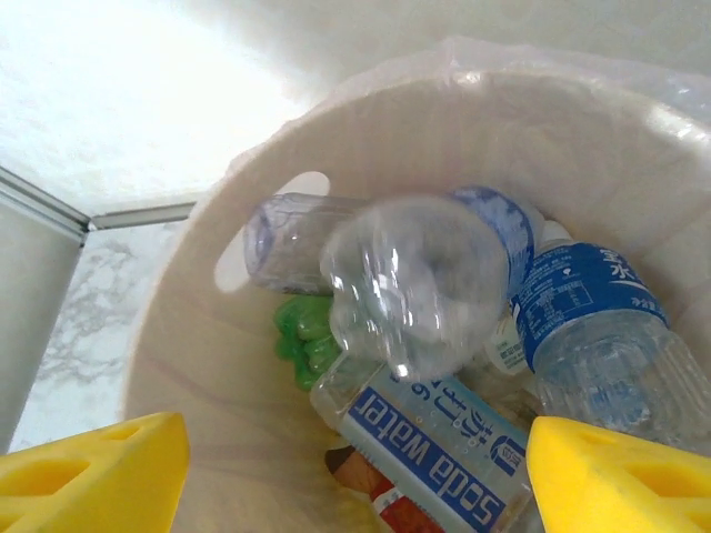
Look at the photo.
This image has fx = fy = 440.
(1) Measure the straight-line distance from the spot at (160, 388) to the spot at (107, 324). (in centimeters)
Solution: Roughly 51.5 centimeters in a straight line.
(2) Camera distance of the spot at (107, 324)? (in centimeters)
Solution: It's roughly 64.3 centimeters from the lens.
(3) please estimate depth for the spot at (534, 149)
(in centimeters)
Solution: Estimated at 22.2 centimeters.
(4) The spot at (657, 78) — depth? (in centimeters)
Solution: The depth is 16.3 centimeters.
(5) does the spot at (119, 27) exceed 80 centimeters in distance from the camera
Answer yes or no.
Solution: no
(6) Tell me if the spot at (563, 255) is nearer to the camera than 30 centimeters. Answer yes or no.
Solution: yes
